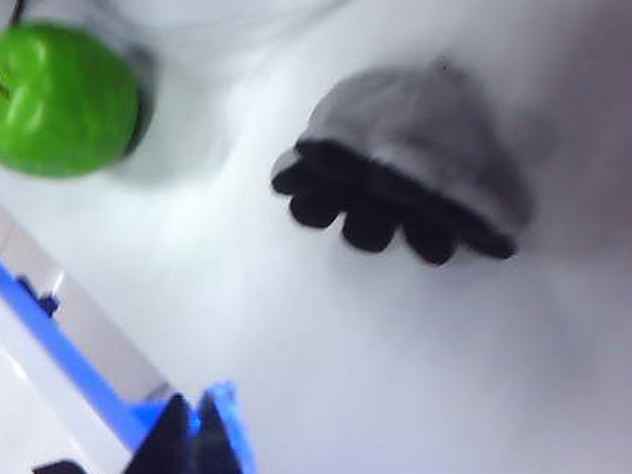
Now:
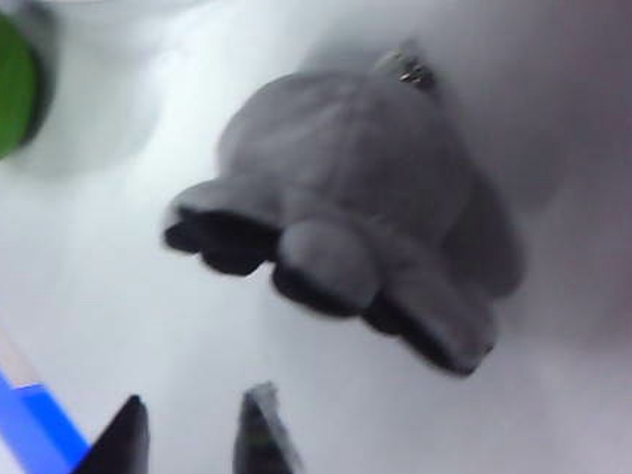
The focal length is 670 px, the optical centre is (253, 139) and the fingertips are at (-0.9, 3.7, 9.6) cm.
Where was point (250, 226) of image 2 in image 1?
[347, 156]
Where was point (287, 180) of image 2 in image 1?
[369, 129]
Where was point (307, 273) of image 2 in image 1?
[386, 187]
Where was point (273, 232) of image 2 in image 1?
[362, 160]
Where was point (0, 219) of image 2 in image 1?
[102, 216]
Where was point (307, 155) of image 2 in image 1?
[381, 113]
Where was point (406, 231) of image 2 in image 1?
[455, 160]
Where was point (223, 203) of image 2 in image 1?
[329, 139]
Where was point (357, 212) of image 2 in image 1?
[420, 146]
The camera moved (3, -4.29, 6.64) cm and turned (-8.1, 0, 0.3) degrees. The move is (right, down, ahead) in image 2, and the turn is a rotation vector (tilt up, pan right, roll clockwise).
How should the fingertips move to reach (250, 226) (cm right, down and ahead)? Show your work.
Match in image 1: (347, 156)
Lens distortion: small
Corrected for the turn = (347, 156) rotated by (8.1, 0, -0.3) degrees = (347, 60)
Shift in y = 60 - 226 = -166 px
Pixels from centre = 60 - 139 = -79 px
Depth = (focal length * move down - pixels from centre * move ahead) / shift = (670 * (-4.29) - (-79) * 6.64) / (-166) = (-2874.3 - (-524.56)) / (-166) = -2349.74 / (-166) = 14.2 cm
Right of the camera = (x - centre x) * depth / focal length = (250 - 253) * 14.2 / 670 = -0.1 cm
Down from the camera = (y - centre y) * depth / focal length = (226 - 139) * 14.2 / 670 = 1.8 cm
From the fingertips = (right, down, depth) - fingertips = (-0.1, 1.8, 14.2) - (-0.9, 3.7, 9.6) = (0.8, -1.9, 4.6) cm
Between the fingers? no
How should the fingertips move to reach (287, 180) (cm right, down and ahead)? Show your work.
Match in image 1: (369, 129)
Lens distortion: small
Corrected for the turn = (369, 129) rotated by (8.1, 0, -0.3) degrees = (370, 33)
Shift in y = 33 - 180 = -147 px
Pixels from centre = 33 - 139 = -106 px
Depth = (focal length * move down - pixels from centre * move ahead) / shift = (670 * (-4.29) - (-106) * 6.64) / (-147) = (-2874.3 - (-703.84)) / (-147) = -2170.46 / (-147) = 14.8 cm
Right of the camera = (x - centre x) * depth / focal length = (287 - 253) * 14.8 / 670 = 0.8 cm
Down from the camera = (y - centre y) * depth / focal length = (180 - 139) * 14.8 / 670 = 0.9 cm
From the fingertips = (right, down, depth) - fingertips = (0.8, 0.9, 14.8) - (-0.9, 3.7, 9.6) = (1.7, -2.8, 5.2) cm
Between the fingers? no
